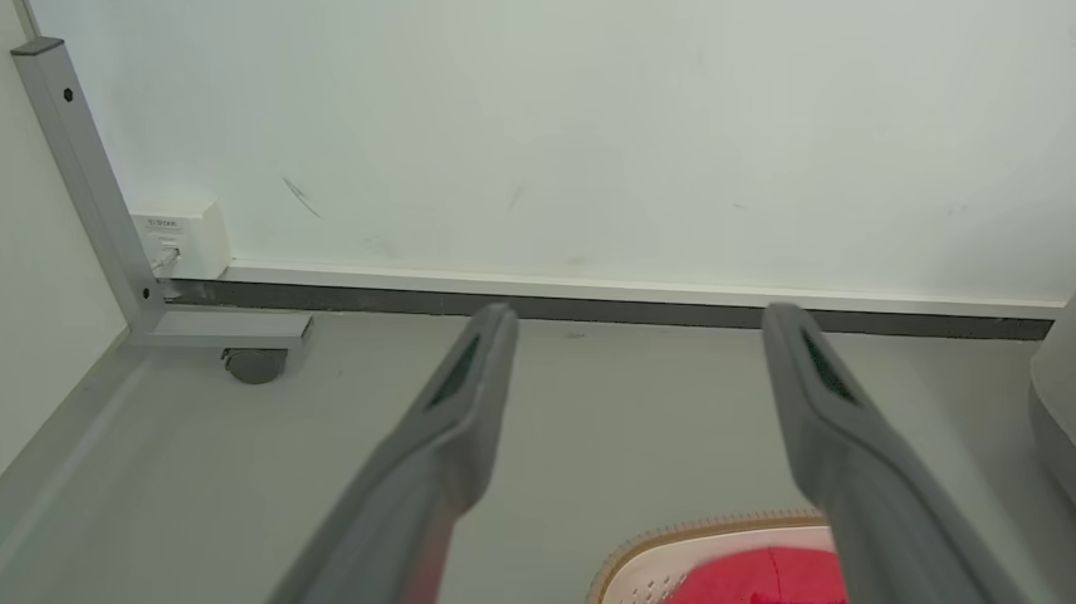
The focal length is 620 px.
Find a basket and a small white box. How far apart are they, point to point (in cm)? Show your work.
Basket: at (655, 559), depth: about 44.5 cm
Small white box: at (180, 220), depth: about 70.2 cm
Difference in the image plane: about 60.5 cm
Depth difference = 70.2 - 44.5 = 25.7 cm
Straight-line distance = sqrt(difference in the image plane^2 + depth difference^2) = sqrt(60.5^2 + 25.7^2) = 65.7 cm
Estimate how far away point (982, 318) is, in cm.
89.0
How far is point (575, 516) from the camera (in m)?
0.614
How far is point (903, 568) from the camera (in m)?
0.064
